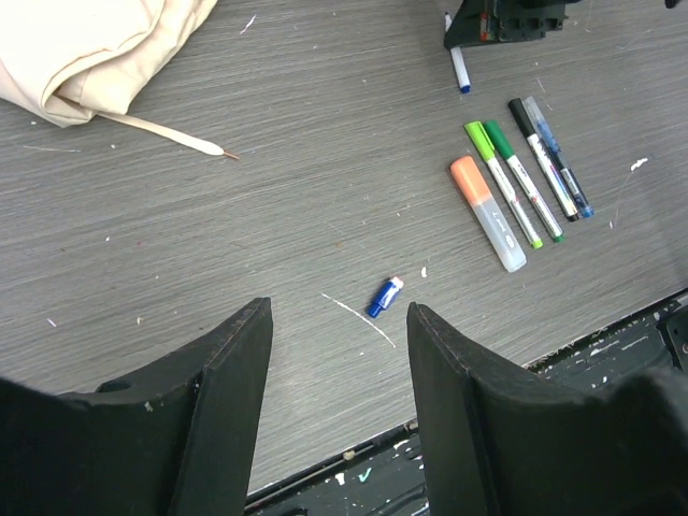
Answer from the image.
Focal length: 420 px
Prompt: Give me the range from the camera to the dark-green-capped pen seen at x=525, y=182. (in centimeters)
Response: 41.9 centimeters.

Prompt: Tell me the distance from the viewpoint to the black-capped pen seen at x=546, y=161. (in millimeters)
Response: Somewhere near 431 millimeters.

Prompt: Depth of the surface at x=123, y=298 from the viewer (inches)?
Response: It's 12.2 inches away.

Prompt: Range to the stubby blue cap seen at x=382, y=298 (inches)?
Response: About 14.0 inches.

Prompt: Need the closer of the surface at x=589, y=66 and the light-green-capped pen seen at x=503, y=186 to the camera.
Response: The light-green-capped pen seen at x=503, y=186 is nearer.

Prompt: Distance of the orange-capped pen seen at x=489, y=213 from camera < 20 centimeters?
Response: no

